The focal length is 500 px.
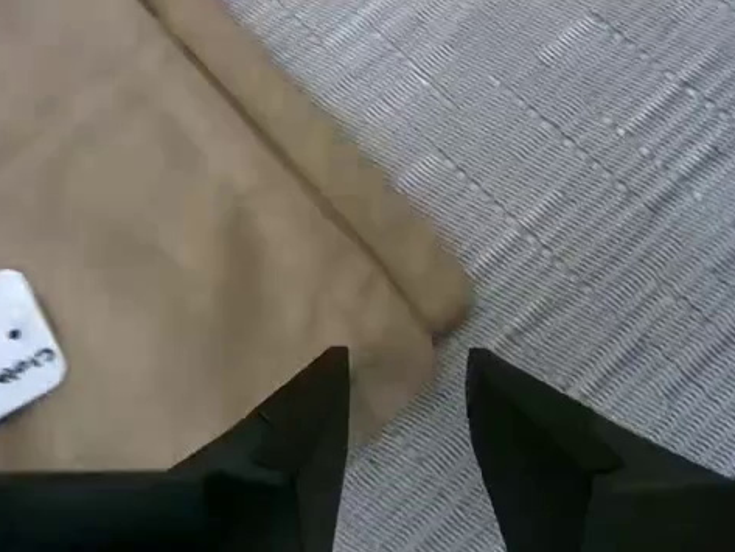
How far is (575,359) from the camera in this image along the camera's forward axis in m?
0.114

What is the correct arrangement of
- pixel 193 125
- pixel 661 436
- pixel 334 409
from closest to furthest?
pixel 334 409 → pixel 661 436 → pixel 193 125

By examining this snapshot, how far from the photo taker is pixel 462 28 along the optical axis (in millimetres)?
135

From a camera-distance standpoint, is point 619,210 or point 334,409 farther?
point 619,210

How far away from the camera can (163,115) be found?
13.7cm

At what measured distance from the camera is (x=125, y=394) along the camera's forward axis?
121 millimetres

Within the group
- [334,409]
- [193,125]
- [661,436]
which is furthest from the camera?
[193,125]

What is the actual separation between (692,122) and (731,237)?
3.0cm

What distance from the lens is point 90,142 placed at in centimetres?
13.7

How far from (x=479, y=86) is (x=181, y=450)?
117 millimetres

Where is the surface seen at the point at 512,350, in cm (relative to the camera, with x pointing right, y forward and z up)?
(3.3, 11.6, -1.7)

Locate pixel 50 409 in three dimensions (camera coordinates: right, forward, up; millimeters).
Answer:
(-78, 122, -33)

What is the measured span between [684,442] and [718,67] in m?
0.093

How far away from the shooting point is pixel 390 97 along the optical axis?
0.132 metres

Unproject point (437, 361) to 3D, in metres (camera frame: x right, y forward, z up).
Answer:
(0.016, 0.117, -0.020)

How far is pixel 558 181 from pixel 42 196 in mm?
136

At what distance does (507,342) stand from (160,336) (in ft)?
0.275

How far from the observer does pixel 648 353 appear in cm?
11.4

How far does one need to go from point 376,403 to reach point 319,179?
0.057 meters

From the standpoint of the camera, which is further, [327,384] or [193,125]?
[193,125]

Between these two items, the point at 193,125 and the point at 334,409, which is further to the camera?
the point at 193,125

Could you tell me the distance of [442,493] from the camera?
0.363ft

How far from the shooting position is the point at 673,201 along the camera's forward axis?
0.395 ft
